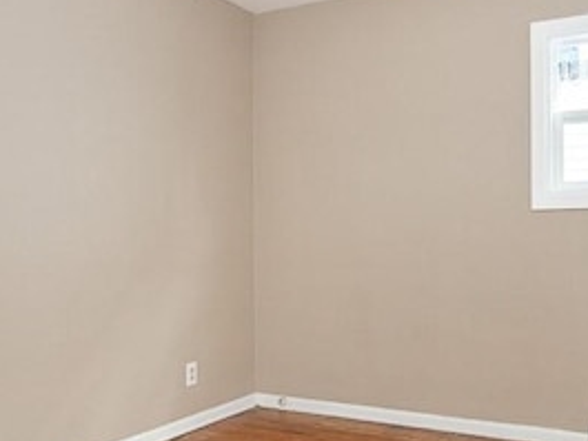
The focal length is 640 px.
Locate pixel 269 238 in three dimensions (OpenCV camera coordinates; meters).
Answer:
(-0.15, 0.12, 4.24)

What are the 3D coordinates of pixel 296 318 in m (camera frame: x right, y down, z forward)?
(0.03, 0.64, 4.13)

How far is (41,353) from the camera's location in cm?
291

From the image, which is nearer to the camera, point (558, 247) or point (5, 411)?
point (5, 411)

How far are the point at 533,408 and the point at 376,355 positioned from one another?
0.95 metres

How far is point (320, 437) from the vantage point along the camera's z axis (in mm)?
3561

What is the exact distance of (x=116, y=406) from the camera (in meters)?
3.25

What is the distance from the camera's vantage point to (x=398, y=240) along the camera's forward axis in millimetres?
3778

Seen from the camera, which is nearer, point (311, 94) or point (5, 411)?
point (5, 411)

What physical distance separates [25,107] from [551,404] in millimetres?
2961

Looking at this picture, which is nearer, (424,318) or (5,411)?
(5,411)

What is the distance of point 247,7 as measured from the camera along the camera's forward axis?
4.24 metres

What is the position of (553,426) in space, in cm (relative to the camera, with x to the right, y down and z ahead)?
(138, 110, 328)

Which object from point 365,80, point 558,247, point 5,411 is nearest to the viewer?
point 5,411

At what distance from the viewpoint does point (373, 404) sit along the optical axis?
12.6 ft

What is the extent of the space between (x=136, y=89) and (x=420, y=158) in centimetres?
163

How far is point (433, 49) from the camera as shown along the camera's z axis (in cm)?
368

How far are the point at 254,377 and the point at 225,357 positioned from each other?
35 cm

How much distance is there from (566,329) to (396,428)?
114cm

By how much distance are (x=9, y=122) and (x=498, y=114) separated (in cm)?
244

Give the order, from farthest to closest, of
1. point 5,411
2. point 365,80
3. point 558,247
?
point 365,80 → point 558,247 → point 5,411

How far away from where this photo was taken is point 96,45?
3.21m

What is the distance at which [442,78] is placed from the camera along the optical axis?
12.0 ft
